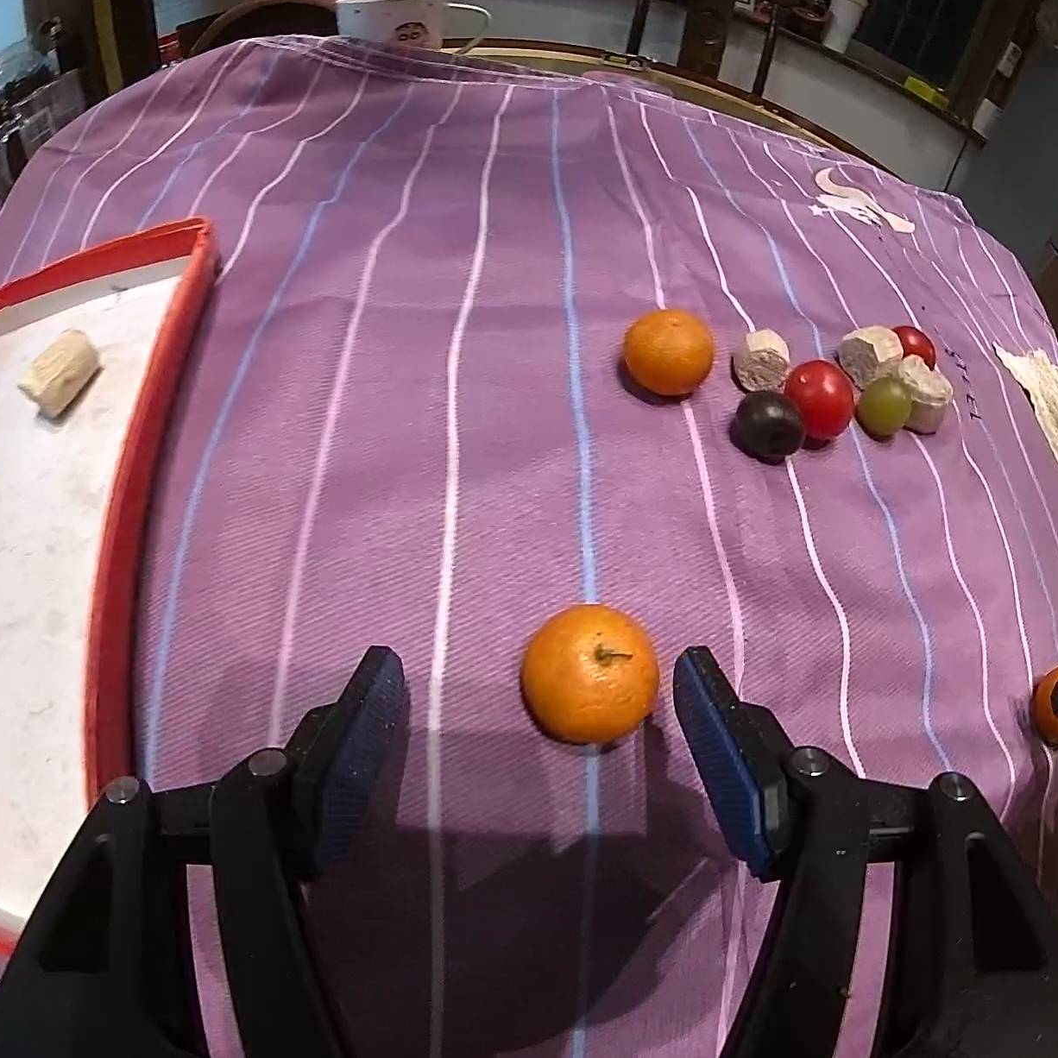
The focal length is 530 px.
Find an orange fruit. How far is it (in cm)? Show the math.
Position in the image: (592, 662)
Opposite edges: (527, 705), (651, 643)
Size in pixels = sqrt((651 - 527)^2 + (705 - 643)^2) = 139 px
Real size ≈ 3.4 cm
Depth = focal length * real size / size in pixels = 530 * 3.4 / 139 = 13.0 cm
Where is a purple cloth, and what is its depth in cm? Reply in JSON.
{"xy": [410, 452], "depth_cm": 17.0}
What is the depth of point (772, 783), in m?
0.070
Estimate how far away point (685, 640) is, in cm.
14.9
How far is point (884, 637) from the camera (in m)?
0.156
